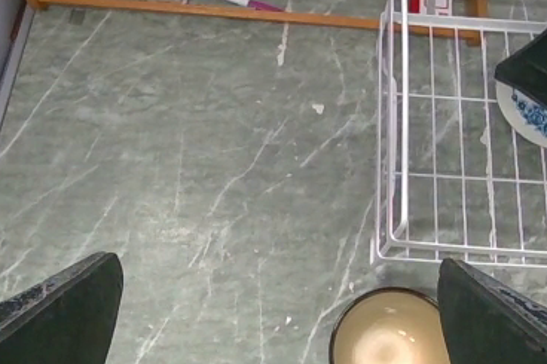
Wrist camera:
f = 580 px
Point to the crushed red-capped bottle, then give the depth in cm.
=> no crushed red-capped bottle visible
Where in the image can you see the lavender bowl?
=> not in the image
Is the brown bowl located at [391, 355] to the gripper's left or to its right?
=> right
